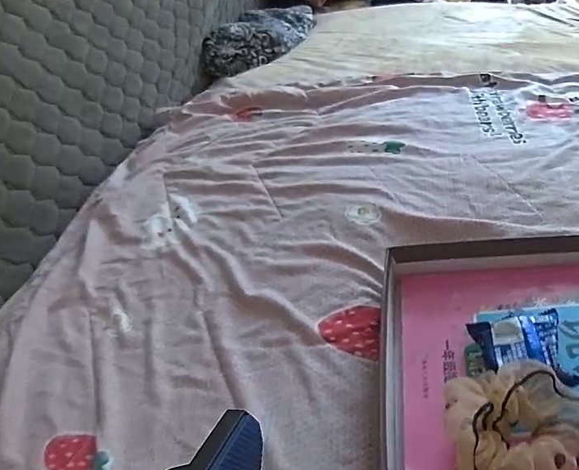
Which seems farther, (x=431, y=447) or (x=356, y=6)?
(x=356, y=6)

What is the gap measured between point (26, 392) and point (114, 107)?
572 mm

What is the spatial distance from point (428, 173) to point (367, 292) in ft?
0.595

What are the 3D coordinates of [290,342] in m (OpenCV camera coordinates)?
(0.000, 0.084, 0.393)

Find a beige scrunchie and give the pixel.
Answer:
(509, 441)

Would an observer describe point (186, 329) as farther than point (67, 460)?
Yes

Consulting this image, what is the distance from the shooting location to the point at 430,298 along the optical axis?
39.5 cm

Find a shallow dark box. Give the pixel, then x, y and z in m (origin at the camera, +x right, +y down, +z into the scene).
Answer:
[388,376], at (0.064, 0.095, 0.325)

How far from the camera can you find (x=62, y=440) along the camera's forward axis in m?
0.350

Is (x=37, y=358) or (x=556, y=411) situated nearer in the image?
(x=556, y=411)

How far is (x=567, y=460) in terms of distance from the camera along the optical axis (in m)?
0.232

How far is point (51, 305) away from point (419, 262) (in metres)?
0.369

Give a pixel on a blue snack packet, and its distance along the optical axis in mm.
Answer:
(517, 337), 313 mm

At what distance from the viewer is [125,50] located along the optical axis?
2.877 feet

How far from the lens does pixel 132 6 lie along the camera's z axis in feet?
2.940

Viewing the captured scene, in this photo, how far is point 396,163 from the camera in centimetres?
56.5

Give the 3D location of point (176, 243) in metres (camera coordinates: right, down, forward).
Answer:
(-0.123, 0.007, 0.539)

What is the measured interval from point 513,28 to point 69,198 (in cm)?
103.8

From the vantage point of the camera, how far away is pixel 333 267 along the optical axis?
0.452 metres

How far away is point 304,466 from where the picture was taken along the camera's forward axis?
0.303 metres
